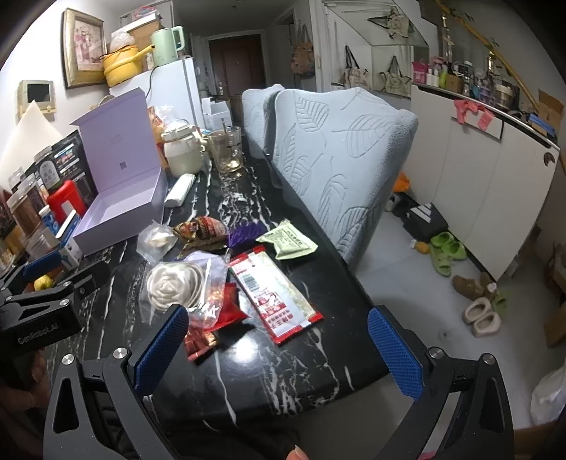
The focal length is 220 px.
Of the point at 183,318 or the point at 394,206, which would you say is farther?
the point at 394,206

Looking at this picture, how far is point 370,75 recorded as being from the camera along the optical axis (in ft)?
5.215

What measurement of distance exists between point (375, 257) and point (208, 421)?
1264 millimetres

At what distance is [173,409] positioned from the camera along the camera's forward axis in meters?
0.155

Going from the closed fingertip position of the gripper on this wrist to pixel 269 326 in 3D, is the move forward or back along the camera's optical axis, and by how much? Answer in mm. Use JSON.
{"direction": "forward", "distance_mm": 90}

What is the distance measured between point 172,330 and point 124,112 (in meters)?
0.604

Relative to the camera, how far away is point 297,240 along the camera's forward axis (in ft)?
1.025

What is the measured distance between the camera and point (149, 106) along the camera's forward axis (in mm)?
867

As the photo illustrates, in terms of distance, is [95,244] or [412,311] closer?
[95,244]

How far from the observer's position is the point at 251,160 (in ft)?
1.933

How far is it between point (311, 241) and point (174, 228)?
0.204 m

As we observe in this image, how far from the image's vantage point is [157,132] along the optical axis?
0.475 meters

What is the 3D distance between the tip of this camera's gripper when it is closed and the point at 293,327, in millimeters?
106

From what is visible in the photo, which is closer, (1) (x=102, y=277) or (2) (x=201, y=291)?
(1) (x=102, y=277)

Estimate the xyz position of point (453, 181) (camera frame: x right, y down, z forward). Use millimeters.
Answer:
(1159, -397, 1058)

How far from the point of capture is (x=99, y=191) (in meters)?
0.462

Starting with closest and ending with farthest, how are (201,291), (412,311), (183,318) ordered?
(183,318) < (201,291) < (412,311)

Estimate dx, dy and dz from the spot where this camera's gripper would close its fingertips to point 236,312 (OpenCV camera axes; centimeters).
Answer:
(-4.6, 3.8, 9.1)

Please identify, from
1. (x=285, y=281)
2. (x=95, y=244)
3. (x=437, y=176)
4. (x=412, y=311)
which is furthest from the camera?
(x=437, y=176)

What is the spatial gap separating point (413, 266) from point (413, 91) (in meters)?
1.255

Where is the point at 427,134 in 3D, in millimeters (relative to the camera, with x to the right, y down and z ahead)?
(1052, -759, 1139)

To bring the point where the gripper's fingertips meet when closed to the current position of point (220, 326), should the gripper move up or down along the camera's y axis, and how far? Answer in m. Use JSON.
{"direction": "down", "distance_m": 0.051}

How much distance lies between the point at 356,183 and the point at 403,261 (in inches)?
42.64

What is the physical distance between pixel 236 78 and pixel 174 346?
163.87 inches

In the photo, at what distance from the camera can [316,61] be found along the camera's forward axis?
144.2 cm

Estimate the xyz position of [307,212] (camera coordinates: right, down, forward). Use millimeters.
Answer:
(51, -51, 382)

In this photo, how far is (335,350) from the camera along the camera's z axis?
19.8 cm
